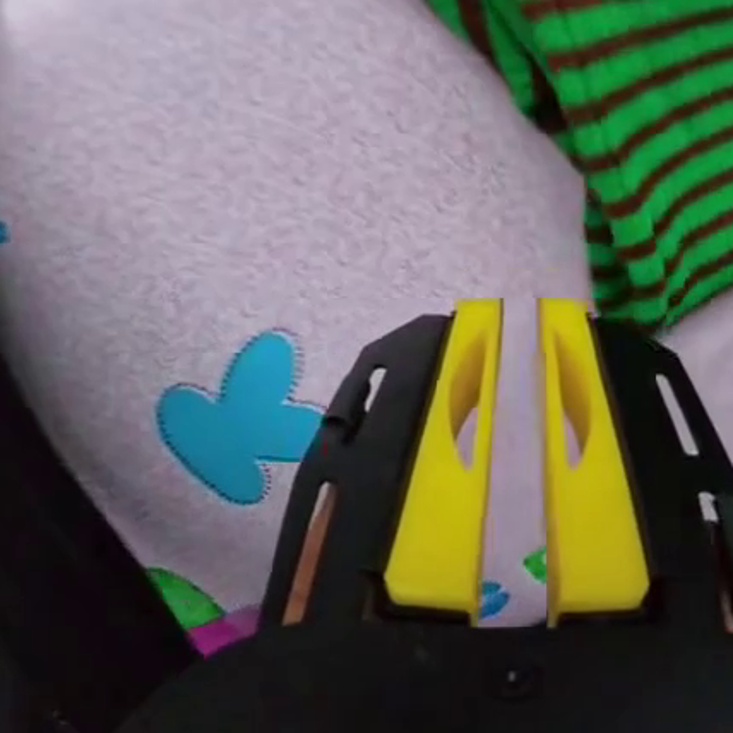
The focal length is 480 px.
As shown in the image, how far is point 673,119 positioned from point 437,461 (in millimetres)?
162

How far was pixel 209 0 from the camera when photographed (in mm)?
140

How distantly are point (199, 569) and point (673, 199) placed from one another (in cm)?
28.5

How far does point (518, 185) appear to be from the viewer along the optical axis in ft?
0.574

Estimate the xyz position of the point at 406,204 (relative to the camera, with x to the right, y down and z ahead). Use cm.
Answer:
(1.4, -6.1, 17.6)

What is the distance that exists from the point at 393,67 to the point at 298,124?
40 millimetres

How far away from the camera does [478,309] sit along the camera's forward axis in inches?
4.51

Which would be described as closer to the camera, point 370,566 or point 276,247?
point 370,566

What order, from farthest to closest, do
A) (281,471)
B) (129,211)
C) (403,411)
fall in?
(281,471), (129,211), (403,411)

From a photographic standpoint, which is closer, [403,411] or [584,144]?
[403,411]

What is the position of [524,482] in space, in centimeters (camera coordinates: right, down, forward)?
(8.0, 6.2, 24.1)

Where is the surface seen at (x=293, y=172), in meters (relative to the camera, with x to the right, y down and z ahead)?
(-0.029, -0.069, 0.169)

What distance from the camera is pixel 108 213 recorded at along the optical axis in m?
0.170

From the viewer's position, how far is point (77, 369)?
19.5cm

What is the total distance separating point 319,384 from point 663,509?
0.507ft

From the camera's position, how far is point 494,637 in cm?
5.3

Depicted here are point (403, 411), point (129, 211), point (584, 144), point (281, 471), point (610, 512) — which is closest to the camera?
point (610, 512)

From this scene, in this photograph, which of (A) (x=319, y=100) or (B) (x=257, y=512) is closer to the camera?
(A) (x=319, y=100)

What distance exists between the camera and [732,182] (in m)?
0.153

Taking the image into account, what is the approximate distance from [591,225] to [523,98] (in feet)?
0.203

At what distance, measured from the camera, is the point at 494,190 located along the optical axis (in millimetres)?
176

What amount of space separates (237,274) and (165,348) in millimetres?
44

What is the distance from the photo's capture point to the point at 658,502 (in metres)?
0.066
